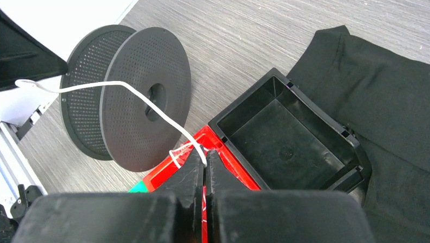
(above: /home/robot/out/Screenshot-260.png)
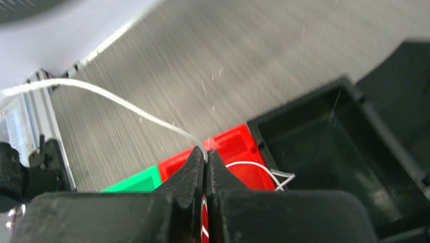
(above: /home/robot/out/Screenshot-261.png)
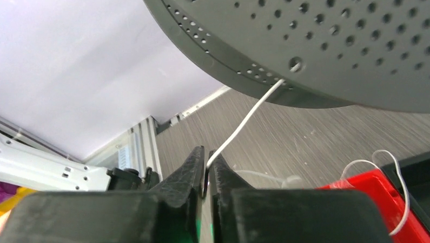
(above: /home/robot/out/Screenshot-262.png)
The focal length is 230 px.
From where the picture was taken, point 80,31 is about 20.4 inches away.
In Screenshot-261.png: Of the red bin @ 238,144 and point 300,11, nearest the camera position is the red bin @ 238,144.
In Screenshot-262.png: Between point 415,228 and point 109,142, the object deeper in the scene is point 109,142.
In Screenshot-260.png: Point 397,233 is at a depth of 11.2 inches.
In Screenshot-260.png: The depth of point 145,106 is 12.1 inches.
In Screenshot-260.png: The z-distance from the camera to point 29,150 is 20.1 inches.
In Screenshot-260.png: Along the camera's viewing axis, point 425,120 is 12.0 inches out.
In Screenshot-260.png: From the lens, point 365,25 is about 15.0 inches away.
